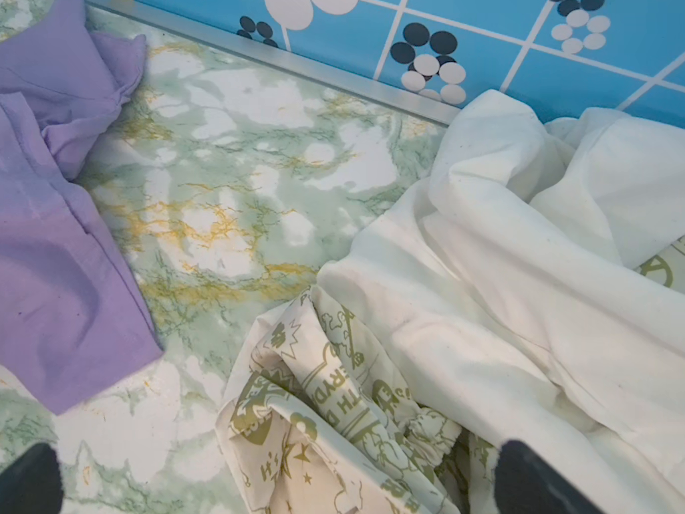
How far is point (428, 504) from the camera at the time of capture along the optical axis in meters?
0.253

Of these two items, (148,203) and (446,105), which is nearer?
(148,203)

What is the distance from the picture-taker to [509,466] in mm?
98

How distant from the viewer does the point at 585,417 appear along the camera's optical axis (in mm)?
294

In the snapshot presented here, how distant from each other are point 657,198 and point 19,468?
376mm

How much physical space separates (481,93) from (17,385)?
485 millimetres

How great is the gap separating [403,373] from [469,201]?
0.115 meters

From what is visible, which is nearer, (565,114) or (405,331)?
(405,331)

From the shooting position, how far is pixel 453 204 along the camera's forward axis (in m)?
0.303

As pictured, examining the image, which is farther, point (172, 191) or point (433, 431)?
point (172, 191)

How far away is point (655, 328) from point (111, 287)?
37.4 cm

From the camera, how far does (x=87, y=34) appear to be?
1.437ft

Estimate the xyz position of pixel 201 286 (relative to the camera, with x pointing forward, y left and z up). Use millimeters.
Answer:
(381, 123, -23)

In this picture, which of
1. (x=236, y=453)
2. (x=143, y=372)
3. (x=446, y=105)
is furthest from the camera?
(x=446, y=105)

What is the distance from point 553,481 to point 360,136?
1.234ft

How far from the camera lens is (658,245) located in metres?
0.338

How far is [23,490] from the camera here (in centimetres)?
7.4

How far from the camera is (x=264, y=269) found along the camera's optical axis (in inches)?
15.28

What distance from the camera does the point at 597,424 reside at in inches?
11.45

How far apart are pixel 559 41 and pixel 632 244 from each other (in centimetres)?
16.1

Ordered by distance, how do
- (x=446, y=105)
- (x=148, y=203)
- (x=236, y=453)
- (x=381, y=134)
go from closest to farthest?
(x=236, y=453) → (x=148, y=203) → (x=381, y=134) → (x=446, y=105)

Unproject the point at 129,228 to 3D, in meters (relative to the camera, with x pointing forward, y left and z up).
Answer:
(0.392, 0.199, 0.025)

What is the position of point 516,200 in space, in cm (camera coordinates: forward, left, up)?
(29.5, -10.4, 3.5)
